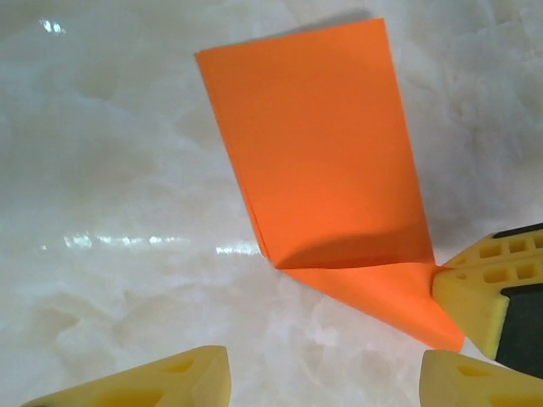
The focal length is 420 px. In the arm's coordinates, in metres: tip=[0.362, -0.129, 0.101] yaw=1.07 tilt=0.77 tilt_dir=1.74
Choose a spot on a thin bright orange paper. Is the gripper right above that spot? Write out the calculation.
Thin bright orange paper: at (306, 103)
Going straight down, the gripper lands at: (192, 302)
Offset right in the picture ≈ 0.051 m
Offset up in the picture ≈ 0.086 m
Picture right, in the arm's axes = (cos(yaw), sin(yaw)) = (cos(1.07), sin(1.07)) = (0.480, 0.877)
Picture up, in the arm's axes = (-sin(yaw), cos(yaw)) = (-0.877, 0.480)
Move = offset right × picture right + offset up × picture up = 0.051 × (0.480, 0.877) + 0.086 × (-0.877, 0.480) = (-0.051, 0.086) m
New position = tip + move = (0.362, -0.129) + (-0.051, 0.086) = (0.311, -0.043) m
Length of the move = √((-0.051)² + 0.086²) = 0.100 m
Lined up (within 0.02 m)? 0.100 ≥ 0.02, so no
